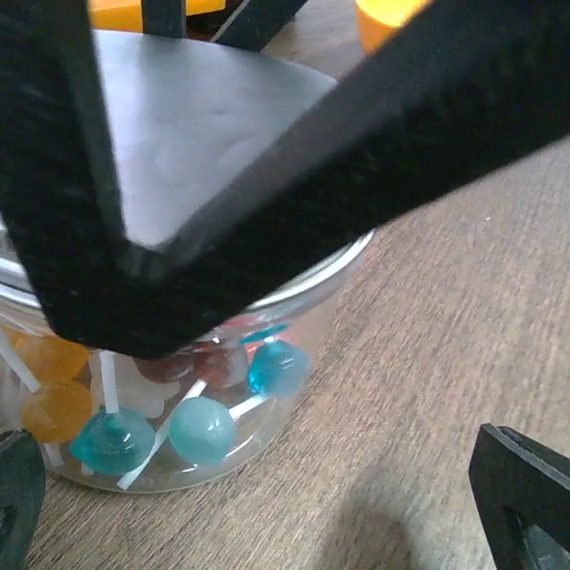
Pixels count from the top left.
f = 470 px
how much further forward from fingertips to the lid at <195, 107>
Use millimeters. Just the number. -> 30
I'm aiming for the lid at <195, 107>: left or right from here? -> left
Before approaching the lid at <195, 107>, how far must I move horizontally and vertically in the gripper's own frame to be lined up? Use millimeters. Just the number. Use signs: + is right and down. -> -13, -65
